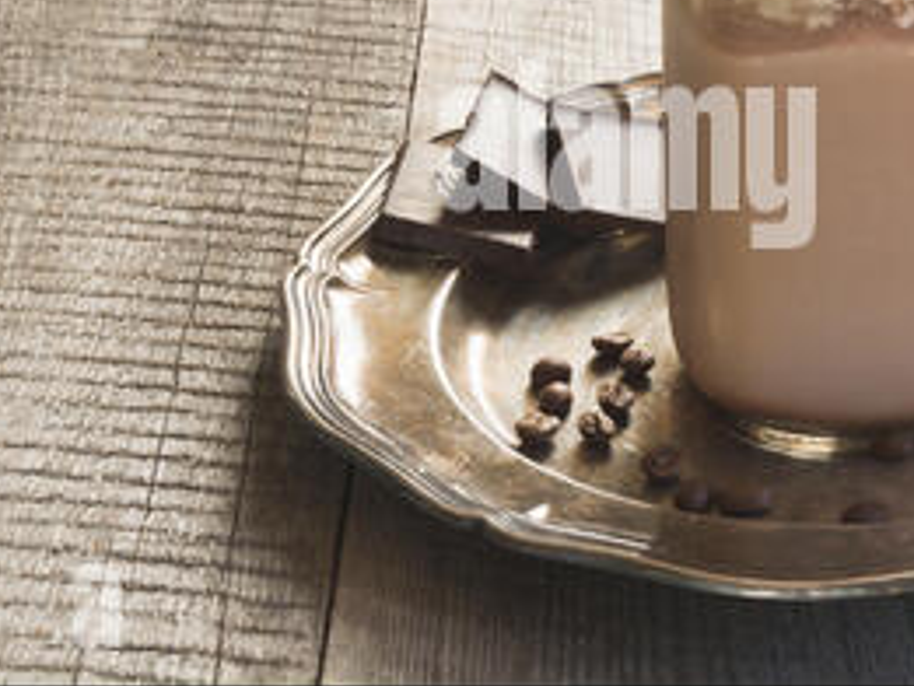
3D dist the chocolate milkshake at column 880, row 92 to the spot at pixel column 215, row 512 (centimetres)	17
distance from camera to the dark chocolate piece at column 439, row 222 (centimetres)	74
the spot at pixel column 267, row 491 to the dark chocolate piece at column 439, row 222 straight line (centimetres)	9
